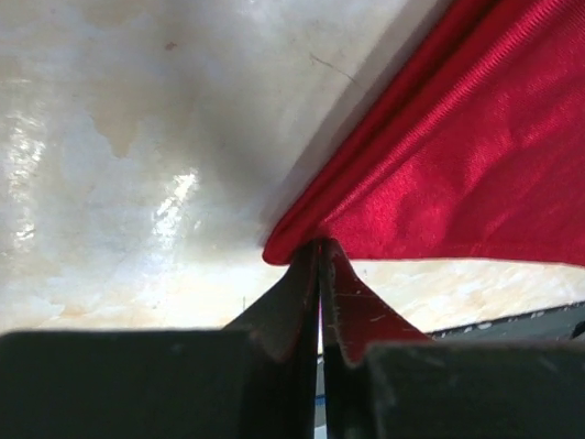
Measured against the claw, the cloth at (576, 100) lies right.
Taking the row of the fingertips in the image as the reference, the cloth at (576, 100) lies above it.
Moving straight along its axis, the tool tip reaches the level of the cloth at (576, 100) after 3 cm.
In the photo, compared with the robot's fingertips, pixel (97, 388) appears lower.
